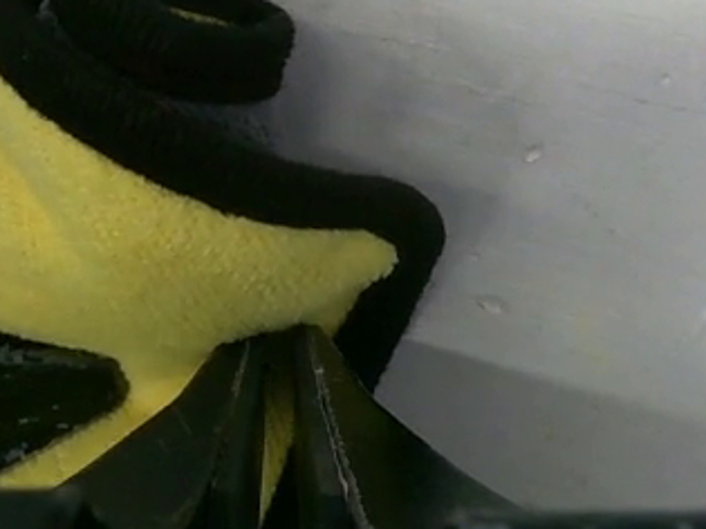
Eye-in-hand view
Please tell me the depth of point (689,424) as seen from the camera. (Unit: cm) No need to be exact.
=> Around 14 centimetres
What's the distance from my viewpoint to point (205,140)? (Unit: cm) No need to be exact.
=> Around 11 centimetres
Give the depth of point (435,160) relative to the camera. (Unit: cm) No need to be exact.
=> Around 14 centimetres
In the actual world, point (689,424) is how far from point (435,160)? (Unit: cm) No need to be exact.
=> Around 6 centimetres
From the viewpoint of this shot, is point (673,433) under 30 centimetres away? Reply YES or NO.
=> YES
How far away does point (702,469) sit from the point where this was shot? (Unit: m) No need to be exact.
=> Around 0.14 metres
